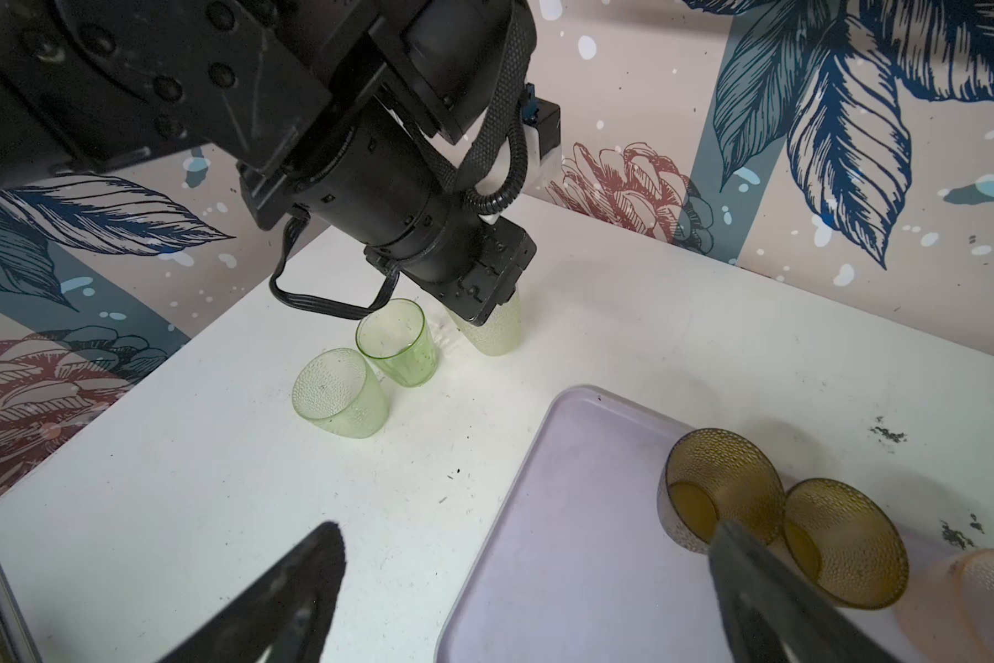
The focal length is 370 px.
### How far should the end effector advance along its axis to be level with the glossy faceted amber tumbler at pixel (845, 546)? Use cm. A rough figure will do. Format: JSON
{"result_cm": 12}

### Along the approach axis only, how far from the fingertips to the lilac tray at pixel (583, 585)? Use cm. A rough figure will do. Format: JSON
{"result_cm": 13}

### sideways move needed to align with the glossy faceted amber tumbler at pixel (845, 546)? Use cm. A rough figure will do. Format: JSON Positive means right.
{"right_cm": 24}

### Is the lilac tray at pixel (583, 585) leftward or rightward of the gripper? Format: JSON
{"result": "right"}

